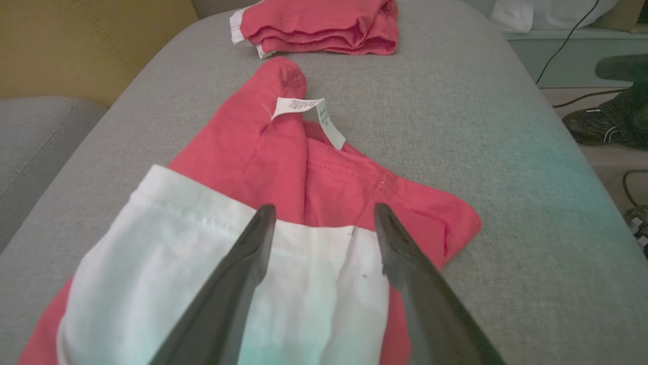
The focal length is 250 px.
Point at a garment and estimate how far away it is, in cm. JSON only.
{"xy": [286, 26], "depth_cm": 24.1}
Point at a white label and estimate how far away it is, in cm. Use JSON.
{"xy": [289, 105], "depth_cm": 15.7}
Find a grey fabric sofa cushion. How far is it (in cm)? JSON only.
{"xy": [439, 109], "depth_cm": 19.9}
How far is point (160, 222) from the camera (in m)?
0.11
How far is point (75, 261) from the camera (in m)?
0.16
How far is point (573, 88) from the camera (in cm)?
65.8
